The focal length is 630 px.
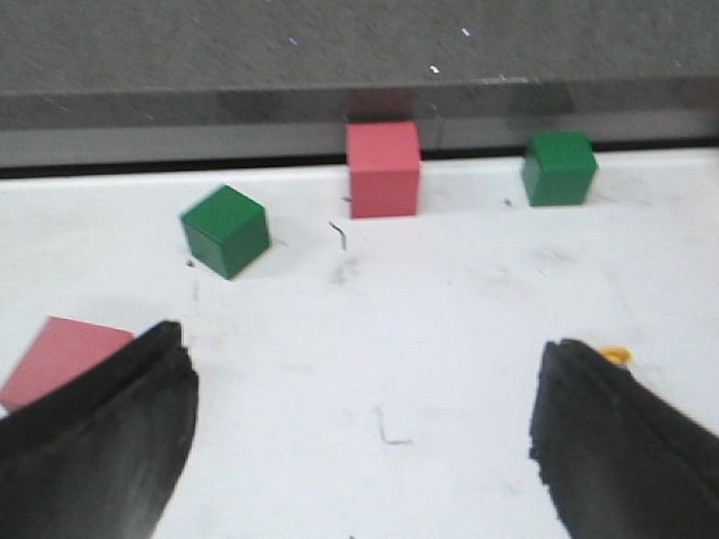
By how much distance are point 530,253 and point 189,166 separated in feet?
1.051

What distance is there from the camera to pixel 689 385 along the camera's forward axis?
452 mm

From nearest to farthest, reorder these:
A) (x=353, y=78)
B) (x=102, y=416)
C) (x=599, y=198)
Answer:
(x=102, y=416) < (x=353, y=78) < (x=599, y=198)

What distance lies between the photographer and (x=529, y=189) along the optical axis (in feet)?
1.837

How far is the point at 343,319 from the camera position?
19.36 inches

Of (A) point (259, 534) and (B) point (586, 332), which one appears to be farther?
(B) point (586, 332)

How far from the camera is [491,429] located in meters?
0.435

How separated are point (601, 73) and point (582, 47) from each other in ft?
0.127

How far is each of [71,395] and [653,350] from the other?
18.23 inches

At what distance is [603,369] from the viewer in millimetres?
97

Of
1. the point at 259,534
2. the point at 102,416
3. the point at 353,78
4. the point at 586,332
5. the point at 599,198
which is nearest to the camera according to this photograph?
the point at 102,416

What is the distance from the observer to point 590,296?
19.70 inches

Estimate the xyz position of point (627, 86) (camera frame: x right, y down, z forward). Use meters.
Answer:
(0.229, -0.156, 0.530)

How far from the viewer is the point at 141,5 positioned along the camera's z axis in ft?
1.963

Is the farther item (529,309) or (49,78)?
(49,78)

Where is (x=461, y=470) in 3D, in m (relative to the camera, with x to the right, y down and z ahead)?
(0.066, 0.129, 0.418)

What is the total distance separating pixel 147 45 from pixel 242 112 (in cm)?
10.9

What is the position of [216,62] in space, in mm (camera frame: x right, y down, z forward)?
(-122, -177, 541)

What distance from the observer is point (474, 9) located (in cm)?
59.0

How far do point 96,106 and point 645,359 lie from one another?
47.7 centimetres

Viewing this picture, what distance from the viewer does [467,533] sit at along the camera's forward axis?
39.5 cm

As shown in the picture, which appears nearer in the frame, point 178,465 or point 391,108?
point 178,465

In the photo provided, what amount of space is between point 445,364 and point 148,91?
0.323 m
